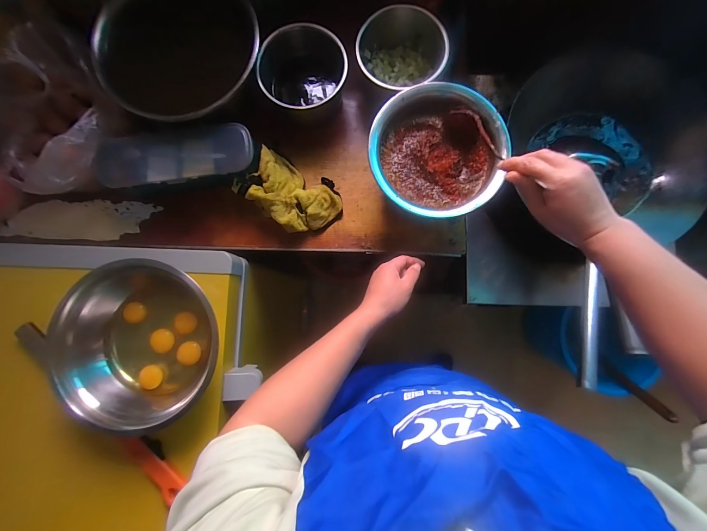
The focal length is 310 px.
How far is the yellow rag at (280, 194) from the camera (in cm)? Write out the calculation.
Opposite edges: (259, 150), (342, 212)
True size ≈ 18.6 cm
Apparent size = √((342 - 259)² + (212 - 150)²) = 104 px
Depth = focal length · true size / apparent size = 310 · 18.6 / 104 = 55.4 cm
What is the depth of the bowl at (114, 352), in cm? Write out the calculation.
Opposite edges: (132, 258), (132, 433)
True size ≈ 27.4 cm
Apparent size = 433 - 258 = 175 px
Depth = focal length · true size / apparent size = 310 · 27.4 / 175 = 48.5 cm
